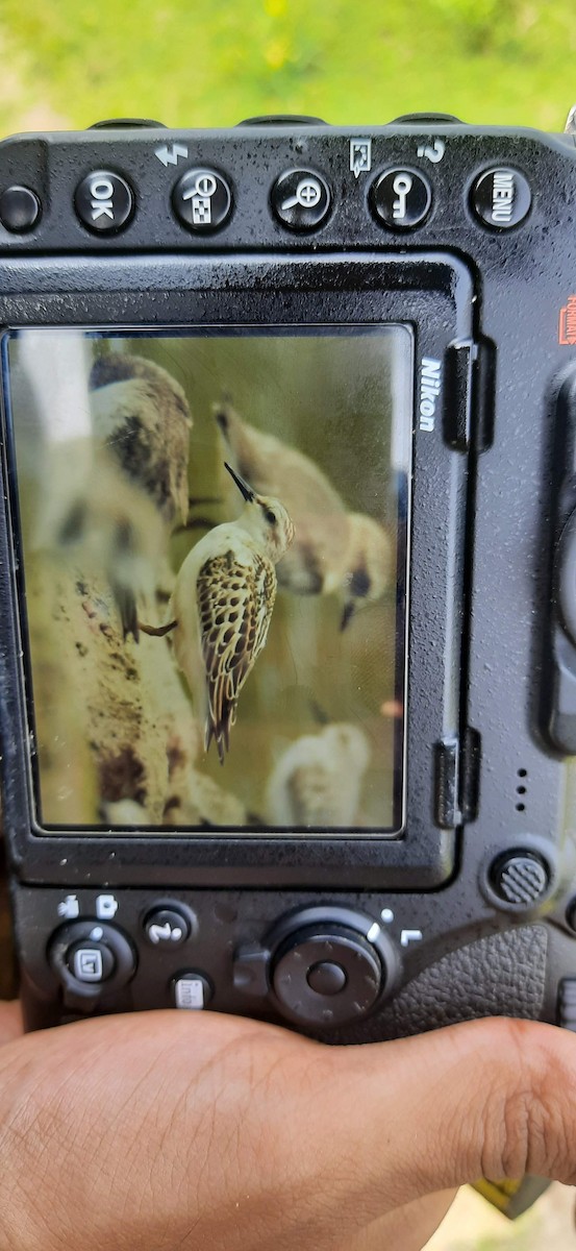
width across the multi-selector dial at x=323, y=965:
21 mm
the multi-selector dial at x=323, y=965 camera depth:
130 mm
